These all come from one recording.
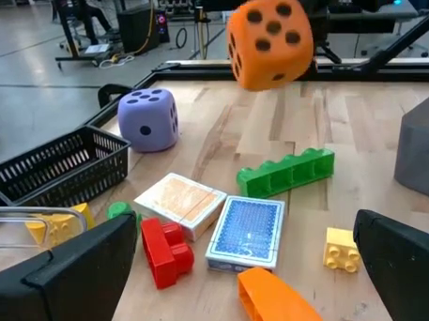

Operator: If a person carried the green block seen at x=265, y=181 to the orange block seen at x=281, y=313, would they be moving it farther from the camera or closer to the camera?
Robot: closer
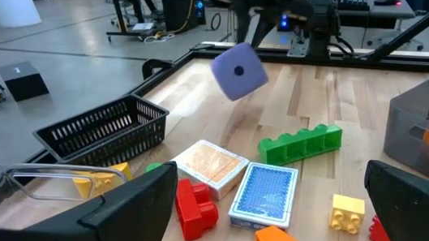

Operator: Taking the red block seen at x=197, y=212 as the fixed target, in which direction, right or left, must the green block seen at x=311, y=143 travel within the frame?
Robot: left
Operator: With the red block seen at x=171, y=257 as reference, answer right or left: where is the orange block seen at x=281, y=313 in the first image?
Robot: right
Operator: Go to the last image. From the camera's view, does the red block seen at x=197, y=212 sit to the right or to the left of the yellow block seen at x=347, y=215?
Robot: left
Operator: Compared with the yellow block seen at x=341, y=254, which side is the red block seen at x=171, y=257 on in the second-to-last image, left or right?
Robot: left
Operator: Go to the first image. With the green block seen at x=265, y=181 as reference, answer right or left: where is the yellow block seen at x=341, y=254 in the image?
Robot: right
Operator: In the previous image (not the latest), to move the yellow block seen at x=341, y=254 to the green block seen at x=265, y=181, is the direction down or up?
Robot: up
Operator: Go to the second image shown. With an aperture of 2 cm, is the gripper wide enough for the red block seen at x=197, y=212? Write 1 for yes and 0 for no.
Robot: 0
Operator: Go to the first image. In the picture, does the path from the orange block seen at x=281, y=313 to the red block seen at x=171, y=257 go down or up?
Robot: up
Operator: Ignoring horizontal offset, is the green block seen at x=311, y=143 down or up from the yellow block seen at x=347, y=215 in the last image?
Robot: up
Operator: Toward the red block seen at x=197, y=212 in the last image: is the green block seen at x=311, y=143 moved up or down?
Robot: down
